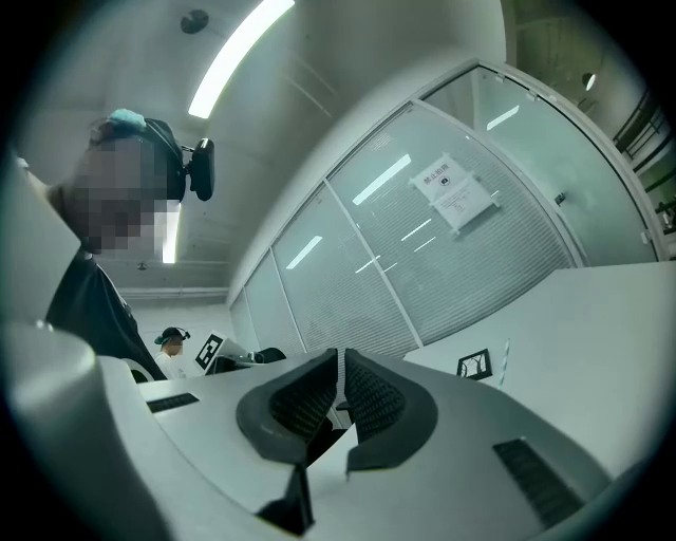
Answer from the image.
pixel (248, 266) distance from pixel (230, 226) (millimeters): 1007
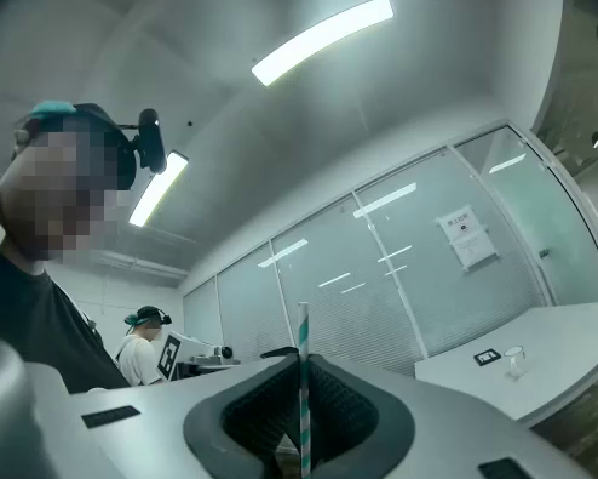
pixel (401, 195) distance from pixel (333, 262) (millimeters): 916
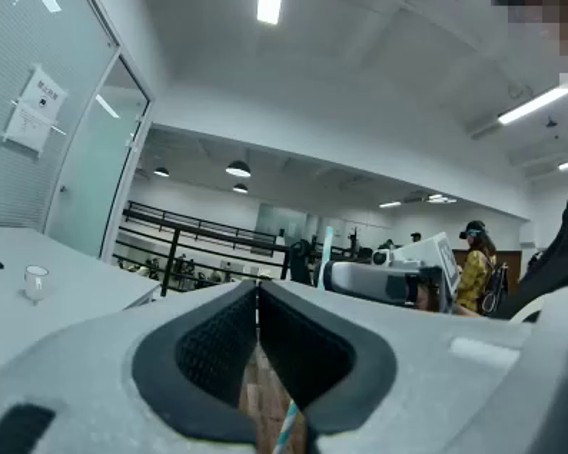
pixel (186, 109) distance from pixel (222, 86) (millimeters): 599
